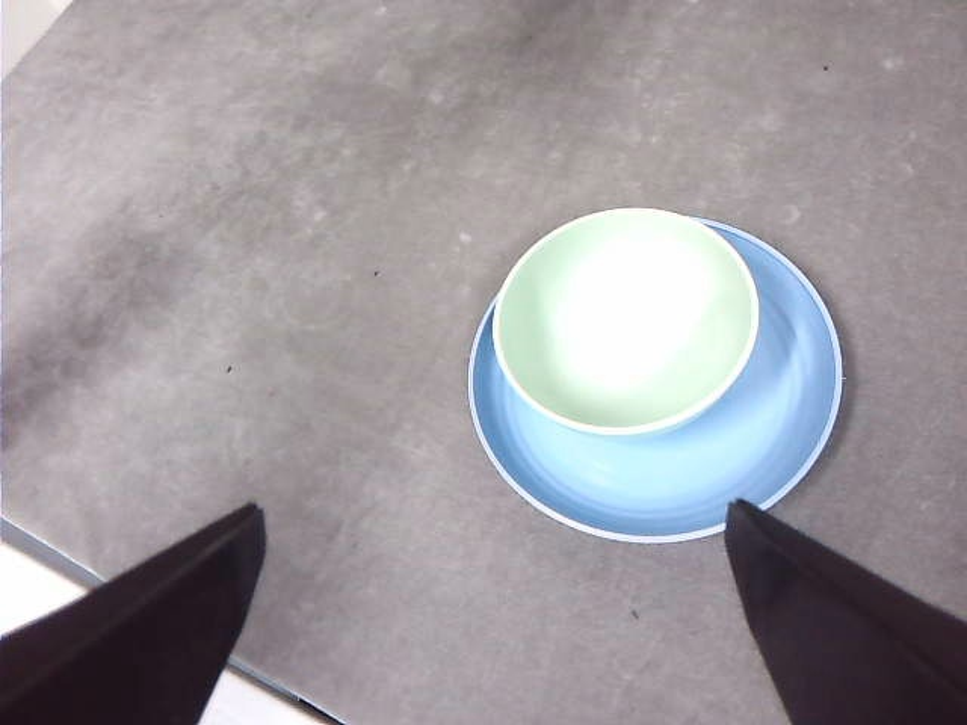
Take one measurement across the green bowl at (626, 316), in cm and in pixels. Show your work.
Physical span ≈ 14.0 cm
Edge pixels: (494, 321), (757, 321)
Apparent span = 757 − 494 = 263 px
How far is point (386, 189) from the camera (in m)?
0.521
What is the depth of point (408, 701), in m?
0.351
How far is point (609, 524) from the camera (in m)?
0.354
